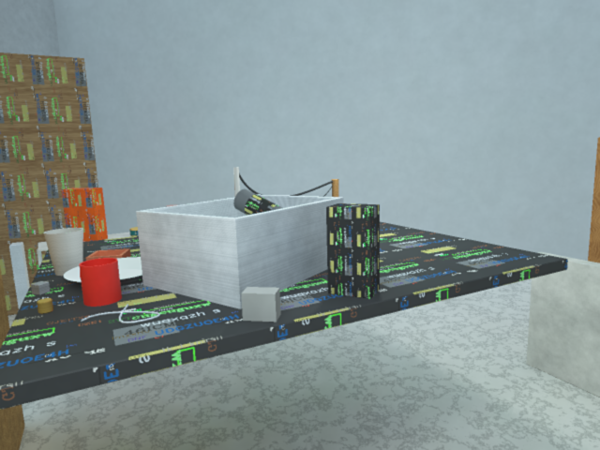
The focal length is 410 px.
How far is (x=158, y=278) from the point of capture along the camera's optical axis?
90.3cm

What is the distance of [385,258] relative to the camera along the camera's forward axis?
111.3cm

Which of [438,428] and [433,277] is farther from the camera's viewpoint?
[438,428]

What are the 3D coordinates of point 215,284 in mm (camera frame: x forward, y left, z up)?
(801, 164, -115)

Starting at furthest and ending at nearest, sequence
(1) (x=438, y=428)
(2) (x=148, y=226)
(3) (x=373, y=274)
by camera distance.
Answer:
(1) (x=438, y=428)
(2) (x=148, y=226)
(3) (x=373, y=274)

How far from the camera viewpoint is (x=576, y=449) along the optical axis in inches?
50.65

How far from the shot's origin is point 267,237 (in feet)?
2.698

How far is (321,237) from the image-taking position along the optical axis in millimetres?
989

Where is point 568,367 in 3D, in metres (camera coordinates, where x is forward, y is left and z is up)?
(1.640, -1.066, -0.567)

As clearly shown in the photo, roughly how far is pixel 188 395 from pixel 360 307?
1174 mm

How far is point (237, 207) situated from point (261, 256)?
31.2 centimetres

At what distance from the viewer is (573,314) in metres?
1.602

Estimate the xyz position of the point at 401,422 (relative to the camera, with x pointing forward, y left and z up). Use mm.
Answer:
(1444, -355, -690)

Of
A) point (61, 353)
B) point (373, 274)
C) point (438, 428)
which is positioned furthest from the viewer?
point (438, 428)

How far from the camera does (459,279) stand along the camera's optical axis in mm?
904

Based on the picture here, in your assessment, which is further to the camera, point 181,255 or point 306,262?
point 306,262

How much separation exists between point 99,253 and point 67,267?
17.0 cm

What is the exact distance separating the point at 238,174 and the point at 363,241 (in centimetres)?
66.0

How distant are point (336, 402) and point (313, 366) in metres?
0.293

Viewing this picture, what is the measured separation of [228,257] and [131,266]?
0.441 meters

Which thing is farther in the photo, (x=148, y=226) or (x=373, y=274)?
(x=148, y=226)

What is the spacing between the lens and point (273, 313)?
27.66 inches

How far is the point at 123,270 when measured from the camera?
1.061 m
